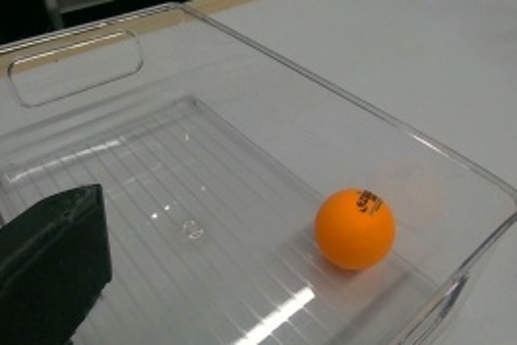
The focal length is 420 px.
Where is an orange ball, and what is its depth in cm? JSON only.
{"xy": [355, 229], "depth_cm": 19.7}
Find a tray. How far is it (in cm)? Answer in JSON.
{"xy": [142, 103], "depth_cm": 34.3}
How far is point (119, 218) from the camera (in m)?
0.253
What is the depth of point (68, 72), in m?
0.382
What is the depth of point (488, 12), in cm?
50.2
